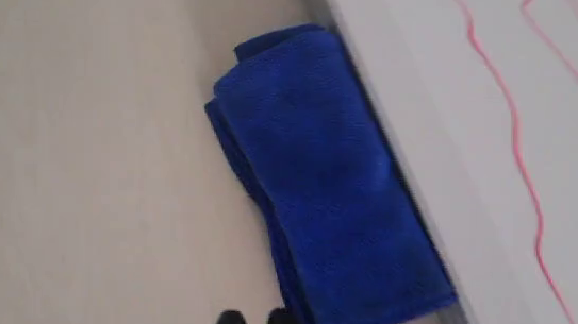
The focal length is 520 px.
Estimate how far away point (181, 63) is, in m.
0.298
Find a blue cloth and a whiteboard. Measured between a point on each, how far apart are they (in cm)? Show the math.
Blue cloth: at (359, 267), depth ≈ 23.3 cm
Whiteboard: at (481, 67), depth ≈ 28.7 cm
Gap in the image plane ≈ 12.8 cm
Depth gap = 28.7 - 23.3 = 5.4 cm
Distance = √(gap in the image plane² + depth gap²) = √(12.8² + 5.4²) = 13.9 cm
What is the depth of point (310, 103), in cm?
24.6
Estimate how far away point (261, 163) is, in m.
0.250
